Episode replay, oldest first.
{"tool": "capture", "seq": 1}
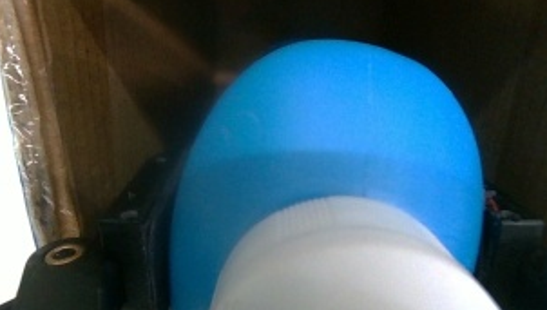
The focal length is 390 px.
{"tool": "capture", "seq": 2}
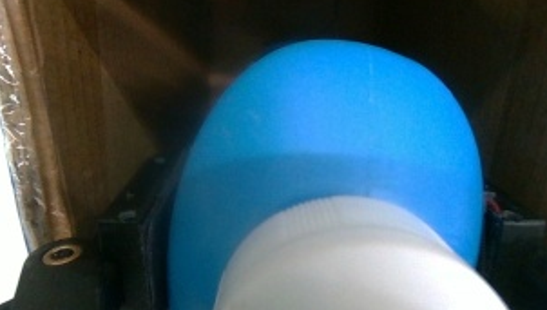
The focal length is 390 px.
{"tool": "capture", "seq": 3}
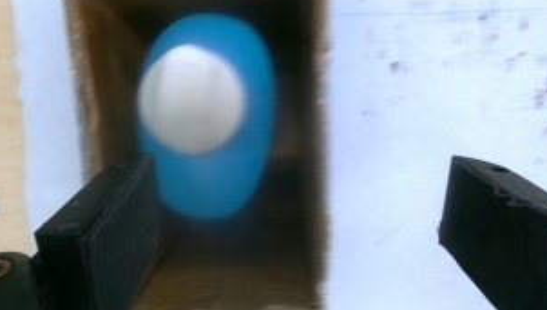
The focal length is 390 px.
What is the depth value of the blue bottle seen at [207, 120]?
4.8 in
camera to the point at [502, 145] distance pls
12.6 in
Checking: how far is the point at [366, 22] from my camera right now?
12.1 in
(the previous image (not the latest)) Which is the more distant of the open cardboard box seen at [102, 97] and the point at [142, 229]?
the open cardboard box seen at [102, 97]
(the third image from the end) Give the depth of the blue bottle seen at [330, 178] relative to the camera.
2.4 in
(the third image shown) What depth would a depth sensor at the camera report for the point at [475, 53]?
12.2 in
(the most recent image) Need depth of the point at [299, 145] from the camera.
12.4 in
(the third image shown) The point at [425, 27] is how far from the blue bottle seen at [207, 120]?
9.7 in
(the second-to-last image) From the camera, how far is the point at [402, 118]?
2.5 in
